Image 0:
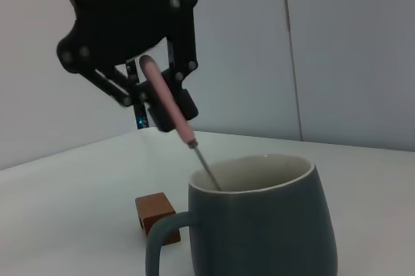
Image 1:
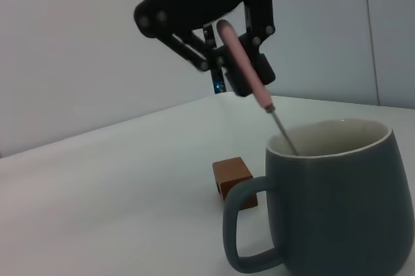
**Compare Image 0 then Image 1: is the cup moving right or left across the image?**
right

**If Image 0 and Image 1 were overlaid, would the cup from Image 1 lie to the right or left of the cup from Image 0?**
right

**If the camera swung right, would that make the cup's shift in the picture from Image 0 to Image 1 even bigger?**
no

